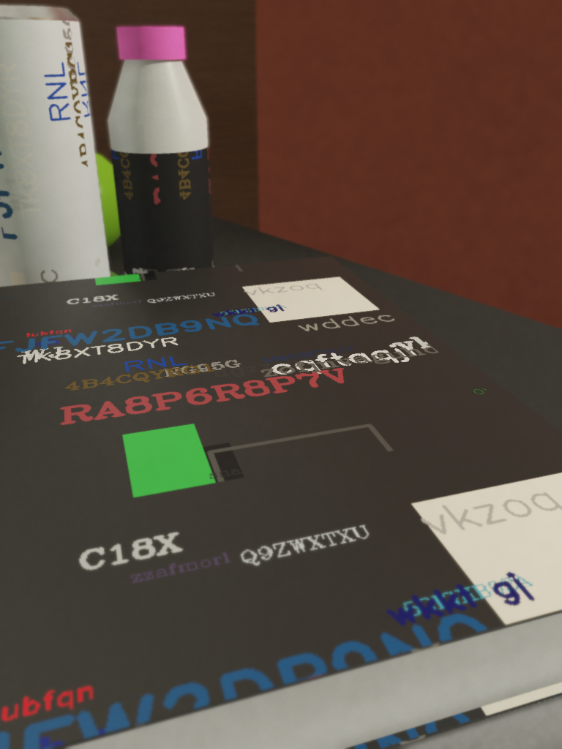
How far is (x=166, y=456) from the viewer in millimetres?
167

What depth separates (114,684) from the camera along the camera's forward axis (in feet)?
0.354

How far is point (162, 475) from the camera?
160 mm

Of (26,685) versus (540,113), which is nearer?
(26,685)

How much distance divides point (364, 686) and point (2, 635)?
0.214ft

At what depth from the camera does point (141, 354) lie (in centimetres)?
22.3

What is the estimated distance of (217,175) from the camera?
321.2cm

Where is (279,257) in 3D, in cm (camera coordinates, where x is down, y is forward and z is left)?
(-7.6, 42.4, 0.1)

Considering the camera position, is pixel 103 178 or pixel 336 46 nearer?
pixel 103 178

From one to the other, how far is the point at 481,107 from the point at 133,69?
29.6 cm

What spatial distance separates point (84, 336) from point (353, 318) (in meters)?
0.100

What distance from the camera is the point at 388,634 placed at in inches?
4.60

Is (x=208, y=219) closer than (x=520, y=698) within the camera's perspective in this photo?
No

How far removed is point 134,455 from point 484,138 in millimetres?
425

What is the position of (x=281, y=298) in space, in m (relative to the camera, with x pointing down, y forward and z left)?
(-0.032, 0.273, 0.000)

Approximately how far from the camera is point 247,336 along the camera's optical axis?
0.775 feet

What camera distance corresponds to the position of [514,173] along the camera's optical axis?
1.582 ft

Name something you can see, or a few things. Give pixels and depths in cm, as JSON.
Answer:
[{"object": "can", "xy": [47, 152], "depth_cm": 27.7}]
